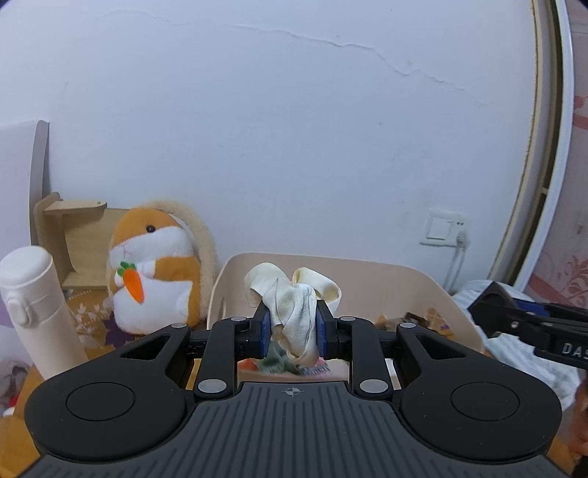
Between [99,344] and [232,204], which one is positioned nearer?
[99,344]

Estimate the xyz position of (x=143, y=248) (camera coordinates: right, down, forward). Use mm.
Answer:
(-177, 8, 291)

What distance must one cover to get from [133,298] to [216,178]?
238 millimetres

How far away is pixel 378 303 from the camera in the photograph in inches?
16.44

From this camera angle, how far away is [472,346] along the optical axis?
25.6cm

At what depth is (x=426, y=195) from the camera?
55.6cm

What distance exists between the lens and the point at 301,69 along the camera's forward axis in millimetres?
390

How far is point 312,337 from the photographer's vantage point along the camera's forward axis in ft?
0.39

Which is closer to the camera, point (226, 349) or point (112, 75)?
point (226, 349)

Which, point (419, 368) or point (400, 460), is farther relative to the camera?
point (419, 368)

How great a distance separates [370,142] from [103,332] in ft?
1.81

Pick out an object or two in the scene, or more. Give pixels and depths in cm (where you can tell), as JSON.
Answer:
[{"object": "cracked white wall", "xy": [294, 129], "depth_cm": 43.3}, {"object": "white insulated bottle", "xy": [33, 305]}, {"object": "orange-and-white hamster plush", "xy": [154, 268], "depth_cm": 29.1}, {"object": "small wooden shelf", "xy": [70, 235], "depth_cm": 36.5}, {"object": "cream satin scrunchie", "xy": [294, 298], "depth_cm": 12.4}, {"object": "beige plastic bin", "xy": [423, 291], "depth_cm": 38.1}]

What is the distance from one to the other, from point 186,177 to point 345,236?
0.32 metres

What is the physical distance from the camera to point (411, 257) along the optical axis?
0.62 m

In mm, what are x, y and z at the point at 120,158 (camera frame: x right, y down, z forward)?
(-288, -138, 375)

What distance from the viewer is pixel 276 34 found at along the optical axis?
352mm

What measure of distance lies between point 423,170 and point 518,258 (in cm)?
57.4

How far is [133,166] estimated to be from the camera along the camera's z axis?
388 mm
